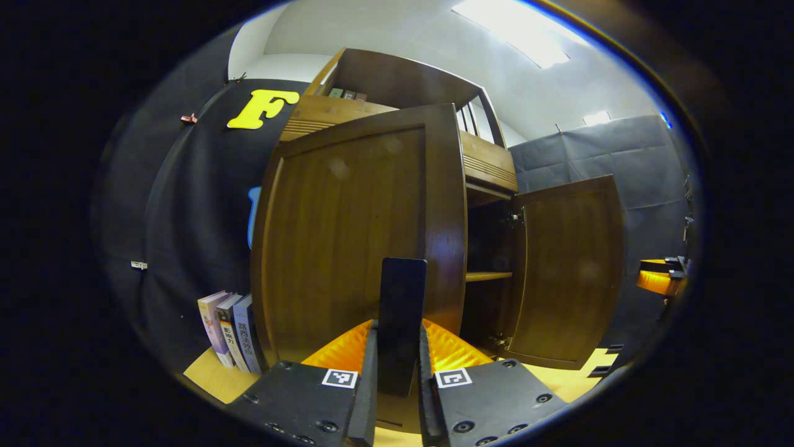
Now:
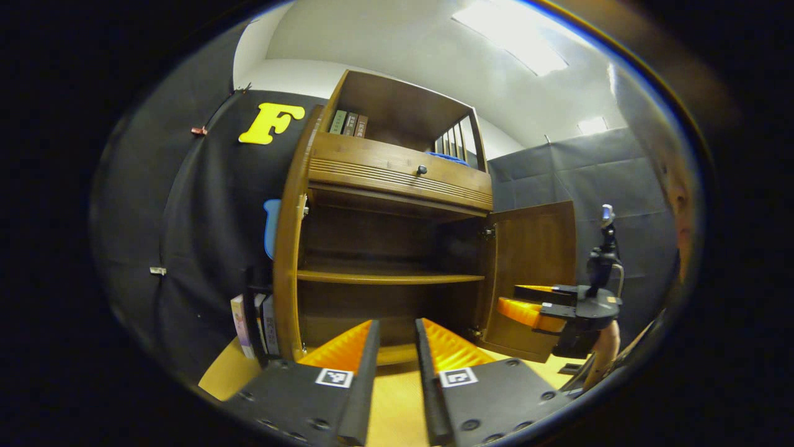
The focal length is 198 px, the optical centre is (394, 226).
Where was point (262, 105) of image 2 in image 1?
[255, 92]
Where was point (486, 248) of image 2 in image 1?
[512, 237]
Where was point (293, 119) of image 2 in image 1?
[286, 104]
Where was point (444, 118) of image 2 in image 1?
[452, 98]
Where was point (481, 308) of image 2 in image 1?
[507, 311]
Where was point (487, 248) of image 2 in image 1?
[514, 238]
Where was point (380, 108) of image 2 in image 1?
[380, 88]
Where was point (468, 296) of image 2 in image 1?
[489, 298]
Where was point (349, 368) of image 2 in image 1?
on the gripper
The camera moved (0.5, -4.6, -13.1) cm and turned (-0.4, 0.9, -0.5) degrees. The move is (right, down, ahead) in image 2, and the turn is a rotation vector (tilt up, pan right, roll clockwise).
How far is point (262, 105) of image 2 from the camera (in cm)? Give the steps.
Same point in image 1: (255, 92)
Lens distortion: too large to triangulate
Depth ≈ 71.3 cm
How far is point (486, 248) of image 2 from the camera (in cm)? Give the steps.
Same point in image 1: (512, 237)
Lens distortion: too large to triangulate
Depth ≈ 59.1 cm
